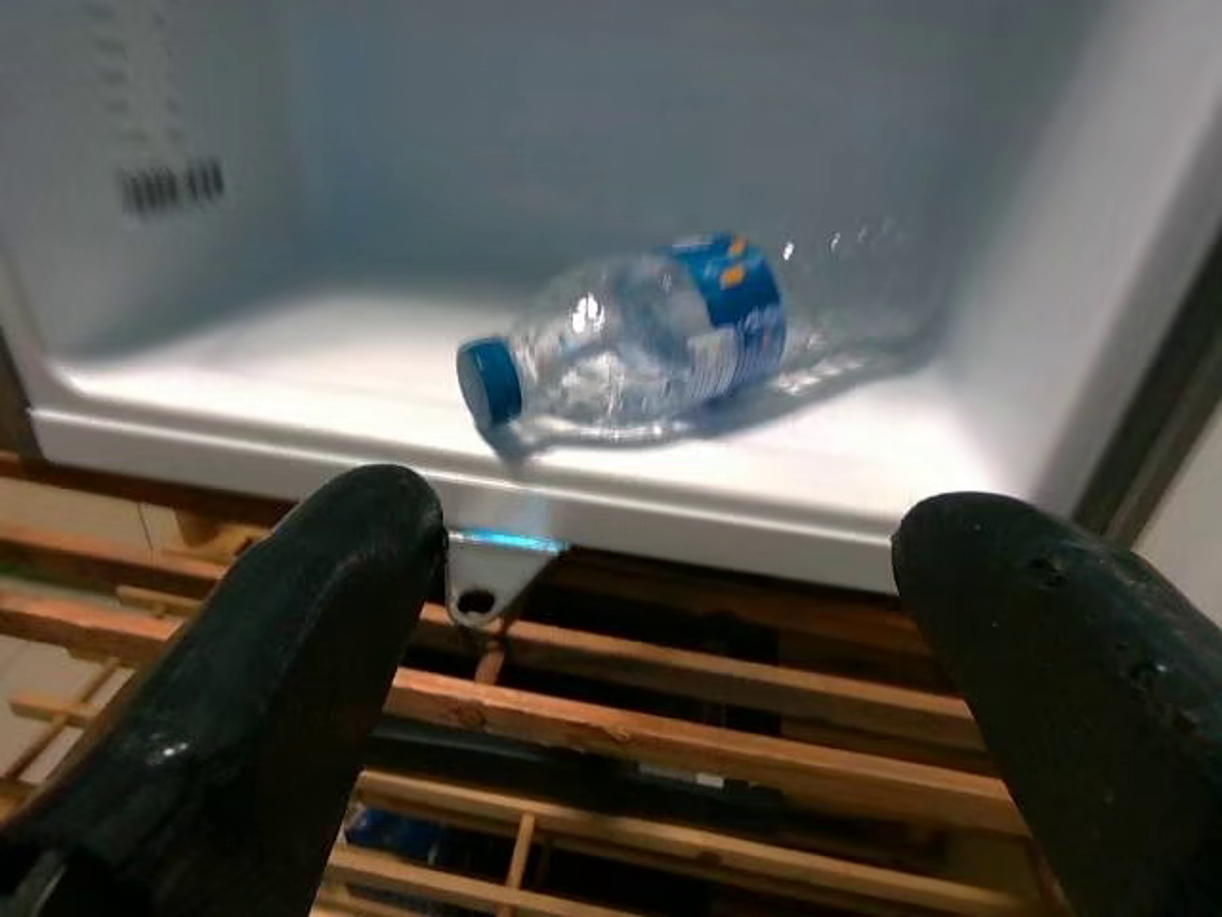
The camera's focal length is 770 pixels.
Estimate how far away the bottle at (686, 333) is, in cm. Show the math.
True span ≈ 5.5 cm
Endpoints: (664, 250), (706, 403)
Span in the image = √((706 - 664)² + (403 - 250)²) = 159 px
Depth = focal length × true span / span in the image = 770 × 5.5 / 159 = 26.6 cm
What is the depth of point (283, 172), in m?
0.38
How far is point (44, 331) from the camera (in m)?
0.27
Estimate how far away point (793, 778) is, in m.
0.21
